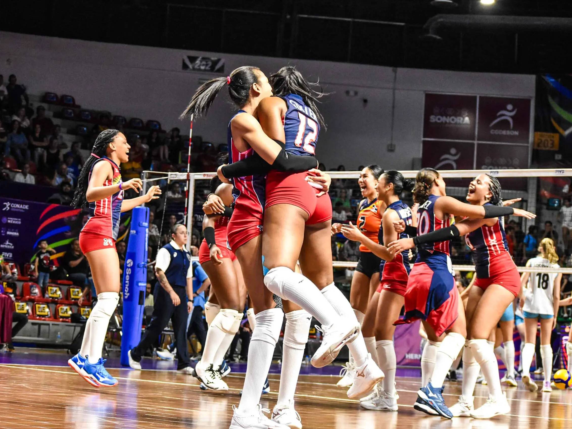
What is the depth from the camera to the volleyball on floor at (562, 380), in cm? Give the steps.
Opposite edges: (562, 368), (562, 389)
Physical size across the line of sight ≈ 31.0 cm
Apparent size = 389 − 368 = 21 px
Focal length ≈ 690 px
Depth = focal length × physical size / apparent size = 690 × 31.0 / 21 = 1018.6 cm
